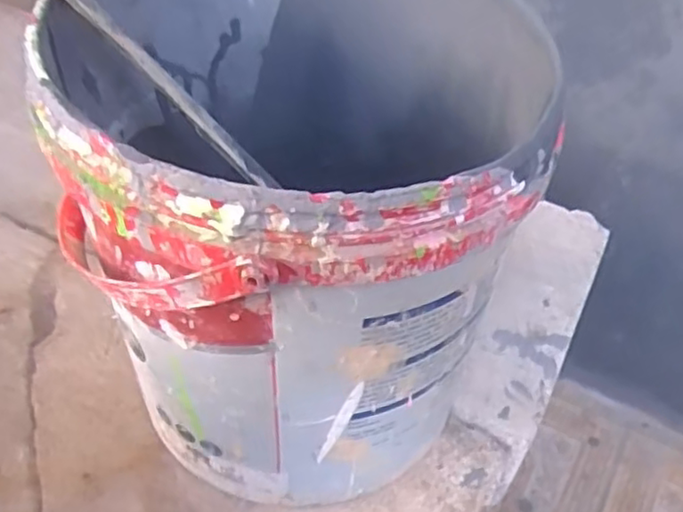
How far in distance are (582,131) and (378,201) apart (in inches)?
20.46

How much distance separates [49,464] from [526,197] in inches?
10.44

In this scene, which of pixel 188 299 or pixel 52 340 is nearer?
pixel 188 299

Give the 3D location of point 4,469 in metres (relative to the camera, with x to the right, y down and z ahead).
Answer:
(-0.165, 0.105, 0.322)

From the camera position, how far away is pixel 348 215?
17.6 cm

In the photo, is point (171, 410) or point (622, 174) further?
point (622, 174)

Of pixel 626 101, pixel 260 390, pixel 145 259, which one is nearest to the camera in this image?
pixel 145 259

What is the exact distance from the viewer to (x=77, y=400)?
352 mm

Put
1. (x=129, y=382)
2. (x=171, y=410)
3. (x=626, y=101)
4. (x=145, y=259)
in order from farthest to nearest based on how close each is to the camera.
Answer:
(x=626, y=101), (x=129, y=382), (x=171, y=410), (x=145, y=259)

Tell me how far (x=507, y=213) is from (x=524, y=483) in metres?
0.63

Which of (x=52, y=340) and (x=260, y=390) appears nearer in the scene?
(x=260, y=390)

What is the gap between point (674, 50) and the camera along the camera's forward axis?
54.5 cm

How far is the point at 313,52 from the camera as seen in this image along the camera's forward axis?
0.33 m

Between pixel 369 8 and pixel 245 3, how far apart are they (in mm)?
56

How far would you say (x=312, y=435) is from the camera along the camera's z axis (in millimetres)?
262

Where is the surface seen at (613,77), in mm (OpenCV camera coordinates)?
(237, -152, 589)

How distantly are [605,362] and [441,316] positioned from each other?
634 millimetres

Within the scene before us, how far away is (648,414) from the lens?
803 mm

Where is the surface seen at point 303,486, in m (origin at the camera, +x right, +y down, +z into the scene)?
(-0.017, 0.107, 0.298)

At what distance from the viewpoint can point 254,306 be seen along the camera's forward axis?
0.674 feet

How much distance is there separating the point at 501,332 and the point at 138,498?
0.22 m

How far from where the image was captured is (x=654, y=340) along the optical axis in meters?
0.72

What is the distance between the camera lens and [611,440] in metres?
0.79
